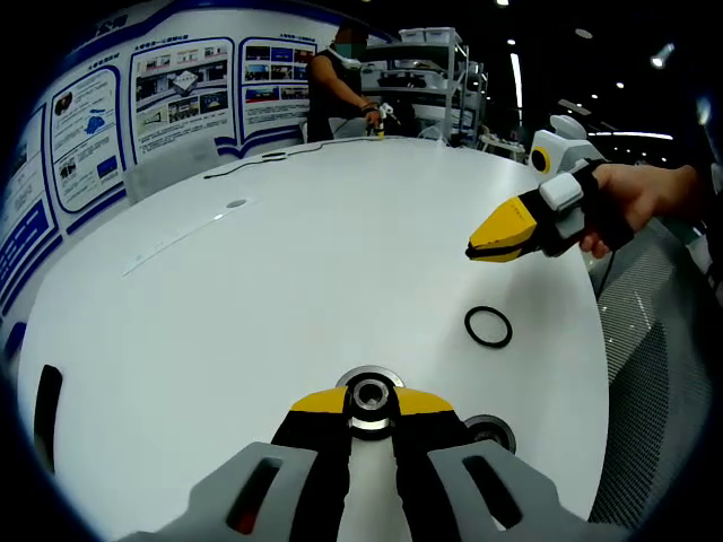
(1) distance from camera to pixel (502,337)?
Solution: Roughly 6.9 inches from the viewpoint.
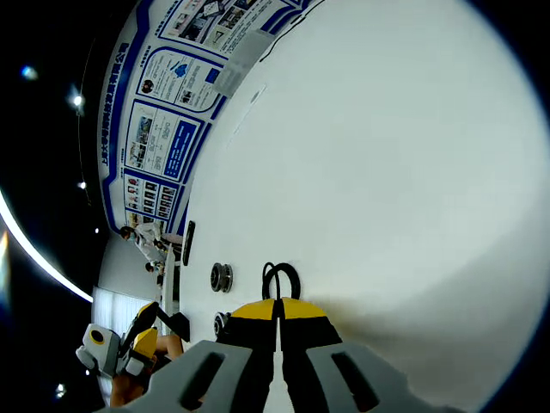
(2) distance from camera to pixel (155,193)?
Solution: Roughly 105.8 inches from the viewpoint.
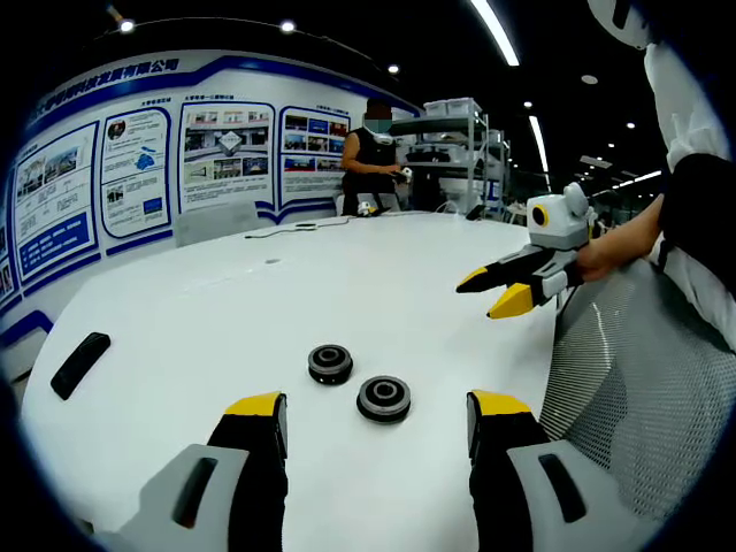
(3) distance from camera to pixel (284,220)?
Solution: Roughly 93.4 inches from the viewpoint.
